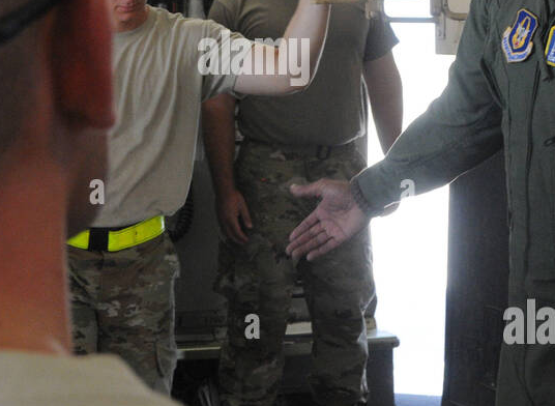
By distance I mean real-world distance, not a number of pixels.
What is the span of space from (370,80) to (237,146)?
0.63 meters

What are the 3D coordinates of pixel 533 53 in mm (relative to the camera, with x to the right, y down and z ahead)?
(546, -319, 2494)

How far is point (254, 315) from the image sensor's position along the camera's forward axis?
4.71 metres

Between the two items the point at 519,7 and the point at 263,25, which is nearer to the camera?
the point at 519,7

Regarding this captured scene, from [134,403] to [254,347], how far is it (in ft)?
13.2

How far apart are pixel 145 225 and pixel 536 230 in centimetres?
171

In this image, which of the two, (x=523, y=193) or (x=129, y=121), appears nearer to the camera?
(x=523, y=193)

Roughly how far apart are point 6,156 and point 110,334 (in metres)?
3.25

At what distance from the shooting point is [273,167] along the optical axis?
4657 mm

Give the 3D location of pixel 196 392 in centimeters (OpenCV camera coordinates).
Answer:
(-34, 78, 494)

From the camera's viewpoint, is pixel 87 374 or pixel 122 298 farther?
pixel 122 298

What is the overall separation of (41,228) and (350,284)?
4006mm

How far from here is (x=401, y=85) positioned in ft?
16.3

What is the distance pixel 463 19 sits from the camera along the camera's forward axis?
11.5 ft

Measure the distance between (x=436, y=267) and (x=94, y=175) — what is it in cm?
593

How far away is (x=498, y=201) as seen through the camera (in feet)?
12.9

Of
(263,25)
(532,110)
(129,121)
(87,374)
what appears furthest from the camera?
(263,25)

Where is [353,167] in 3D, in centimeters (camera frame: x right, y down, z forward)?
(31, -15, 474)

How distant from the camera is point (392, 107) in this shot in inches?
194

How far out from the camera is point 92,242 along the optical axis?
12.5 feet

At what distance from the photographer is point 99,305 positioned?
153 inches

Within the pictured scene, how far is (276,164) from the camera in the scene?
466 centimetres

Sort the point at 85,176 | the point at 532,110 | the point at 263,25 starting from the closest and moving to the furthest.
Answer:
the point at 85,176, the point at 532,110, the point at 263,25
